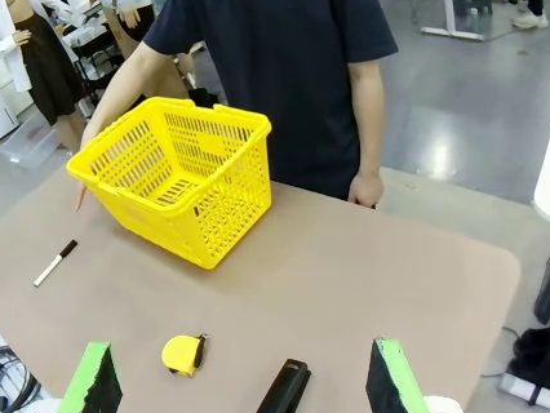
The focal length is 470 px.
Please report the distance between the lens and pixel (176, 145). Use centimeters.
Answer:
103.3 centimeters.
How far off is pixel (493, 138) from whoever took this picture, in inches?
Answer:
84.9 inches.
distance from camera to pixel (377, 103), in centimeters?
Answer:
87.9 centimeters.
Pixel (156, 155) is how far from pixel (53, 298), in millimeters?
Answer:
407 millimeters.
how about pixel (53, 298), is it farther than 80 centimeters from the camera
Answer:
Yes.
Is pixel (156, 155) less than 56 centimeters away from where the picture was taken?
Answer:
No.
